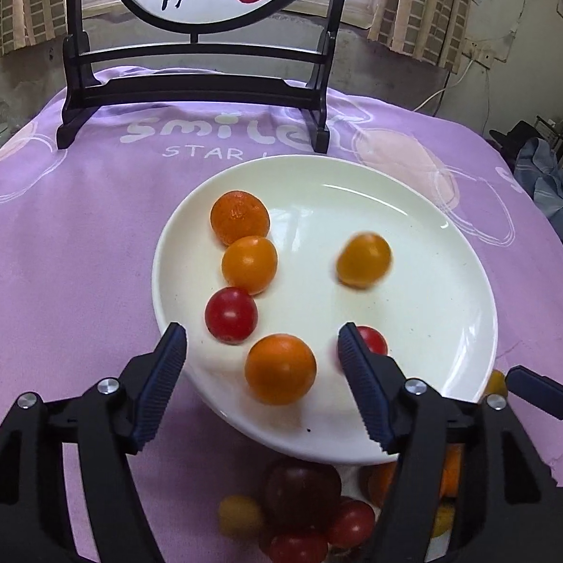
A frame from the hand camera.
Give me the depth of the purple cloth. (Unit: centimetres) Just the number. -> 17.3
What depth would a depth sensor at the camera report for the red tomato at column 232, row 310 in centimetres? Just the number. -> 15.9
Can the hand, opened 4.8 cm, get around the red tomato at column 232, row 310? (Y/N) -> Y.
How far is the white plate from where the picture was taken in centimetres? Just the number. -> 20.4
